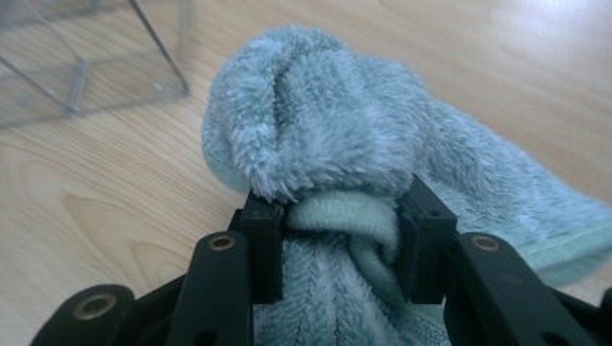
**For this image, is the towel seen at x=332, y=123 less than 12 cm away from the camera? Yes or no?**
Yes

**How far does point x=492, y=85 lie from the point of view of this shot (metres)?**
0.194 m

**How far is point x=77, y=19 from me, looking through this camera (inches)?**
9.7 in

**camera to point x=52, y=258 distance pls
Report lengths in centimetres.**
16.9 cm

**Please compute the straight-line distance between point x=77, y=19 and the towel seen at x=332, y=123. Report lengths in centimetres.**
26.9 cm

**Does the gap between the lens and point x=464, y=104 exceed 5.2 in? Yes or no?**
Yes

